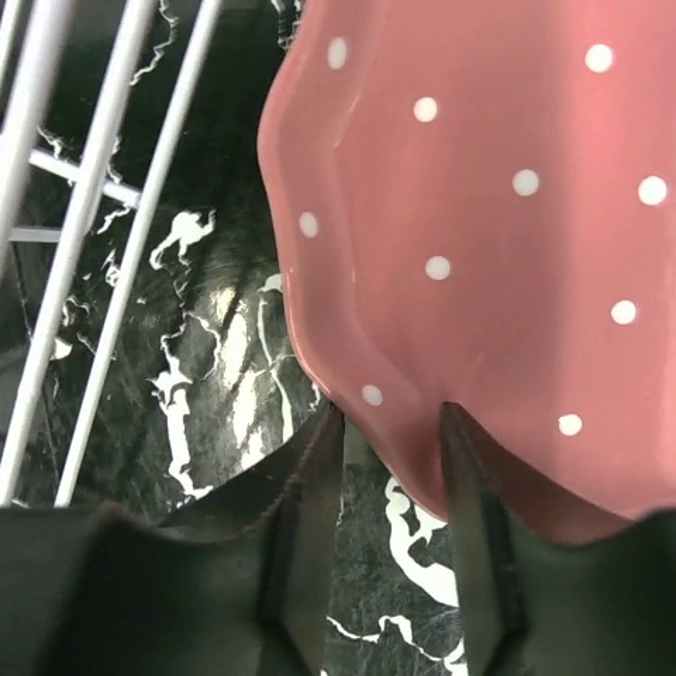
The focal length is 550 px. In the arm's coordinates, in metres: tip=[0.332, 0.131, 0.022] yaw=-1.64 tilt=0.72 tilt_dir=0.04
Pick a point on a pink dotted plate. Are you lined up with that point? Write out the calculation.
Pink dotted plate: at (555, 217)
Spot straight below the gripper: (390, 415)
Gap right in the image ≈ 0.043 m
Gap up in the image ≈ 0.051 m
Image right, in the arm's axes = (cos(yaw), sin(yaw)) = (cos(-1.64), sin(-1.64)) = (-0.069, -0.998)
Image up, in the arm's axes = (-sin(yaw), cos(yaw)) = (0.998, -0.069)
Move = gap right × image right + gap up × image up = 0.043 × (-0.069, -0.998) + 0.051 × (0.998, -0.069) = (0.048, -0.046) m
Goal = tip + move = (0.332, 0.131) + (0.048, -0.046) = (0.380, 0.085) m
Distance to move = √(0.048² + (-0.046)²) = 0.066 m
Lined up (within 0.02 m)? 0.066 ≥ 0.02, so no
